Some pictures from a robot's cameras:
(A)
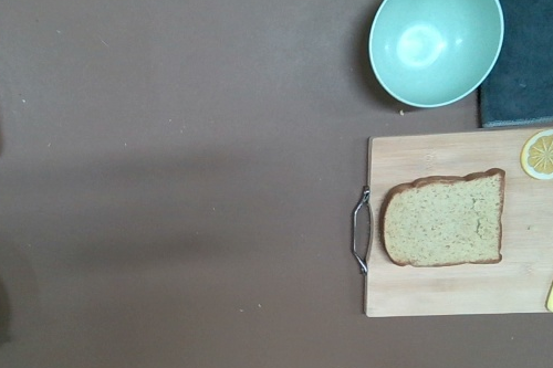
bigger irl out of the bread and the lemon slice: the bread
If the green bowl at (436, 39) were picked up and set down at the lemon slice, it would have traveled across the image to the right.
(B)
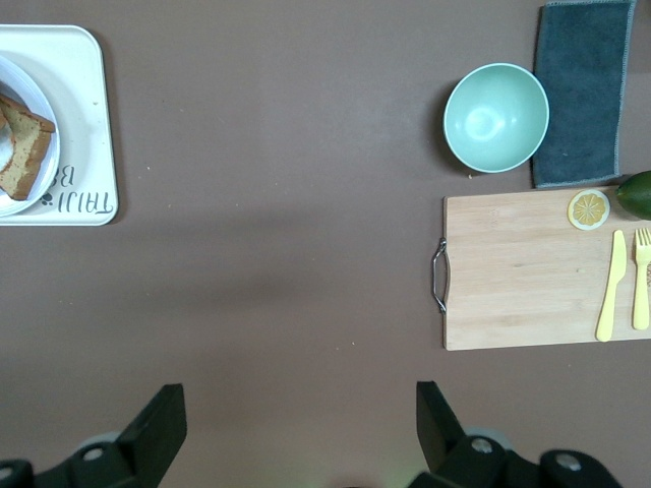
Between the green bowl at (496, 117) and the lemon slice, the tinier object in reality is the lemon slice.
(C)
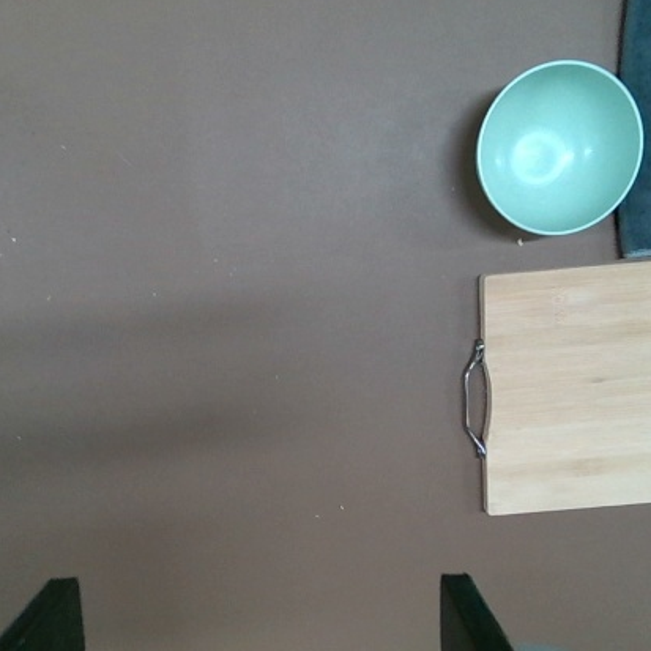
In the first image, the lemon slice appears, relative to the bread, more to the right.
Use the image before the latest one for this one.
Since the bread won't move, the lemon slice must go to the left in the image to meet it.
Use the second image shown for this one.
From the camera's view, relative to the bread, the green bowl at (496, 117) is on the right.
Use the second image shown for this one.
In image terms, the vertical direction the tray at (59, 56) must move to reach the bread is down.
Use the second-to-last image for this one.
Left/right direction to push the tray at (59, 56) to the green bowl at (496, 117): right.
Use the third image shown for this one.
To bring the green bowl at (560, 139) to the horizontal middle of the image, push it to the left.
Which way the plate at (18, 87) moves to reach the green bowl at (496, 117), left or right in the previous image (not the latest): right.
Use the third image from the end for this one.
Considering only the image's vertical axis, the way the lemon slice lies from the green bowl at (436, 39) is down.
